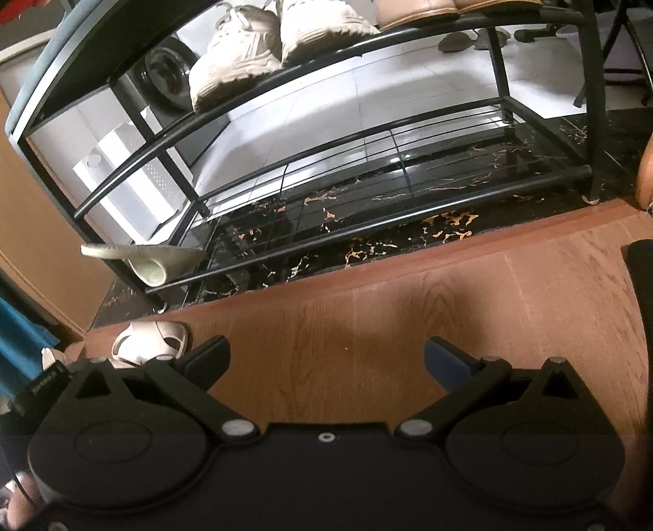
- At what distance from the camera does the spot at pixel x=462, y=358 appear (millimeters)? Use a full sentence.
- Along the camera's viewing axis, the spot at pixel x=462, y=358 is 96 millimeters out.
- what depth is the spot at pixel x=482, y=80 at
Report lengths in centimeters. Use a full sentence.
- The spot at pixel x=482, y=80 appears at a camera distance of 71.4 centimeters.
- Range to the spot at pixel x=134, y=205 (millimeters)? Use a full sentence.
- From where the picture was taken, the spot at pixel x=134, y=205 is about 777 millimeters away.
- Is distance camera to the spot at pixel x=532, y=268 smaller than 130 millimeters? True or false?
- false
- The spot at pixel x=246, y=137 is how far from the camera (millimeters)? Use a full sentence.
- The spot at pixel x=246, y=137 appears at a camera distance of 1166 millimeters.
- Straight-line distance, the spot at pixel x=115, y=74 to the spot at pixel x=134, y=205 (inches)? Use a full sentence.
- The spot at pixel x=115, y=74 and the spot at pixel x=134, y=205 sit about 17.3 inches from each other.
